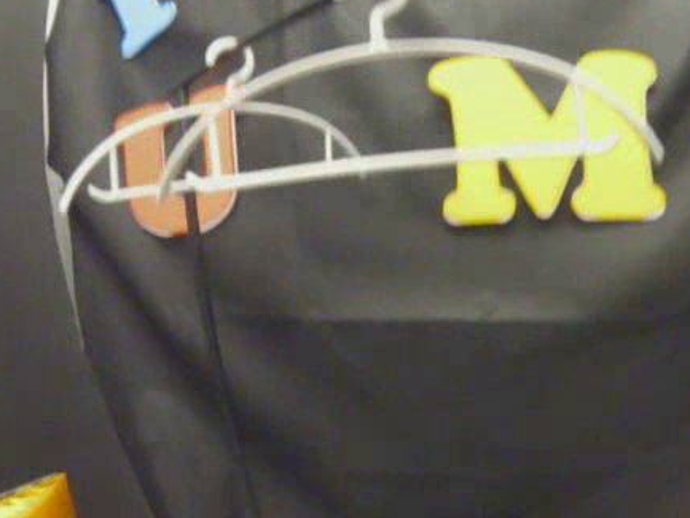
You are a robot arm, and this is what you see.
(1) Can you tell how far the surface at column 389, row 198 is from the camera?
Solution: approx. 77.7 cm
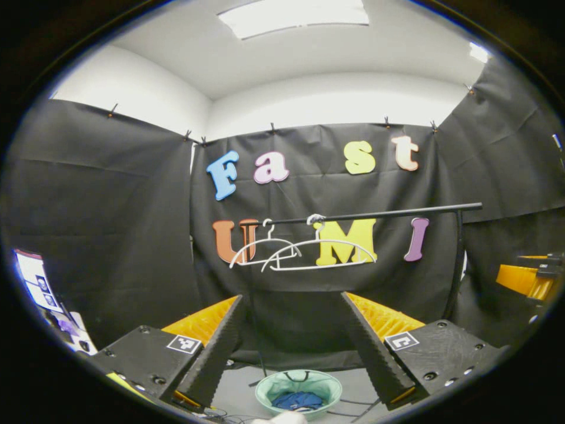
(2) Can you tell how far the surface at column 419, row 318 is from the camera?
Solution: approx. 70.3 cm
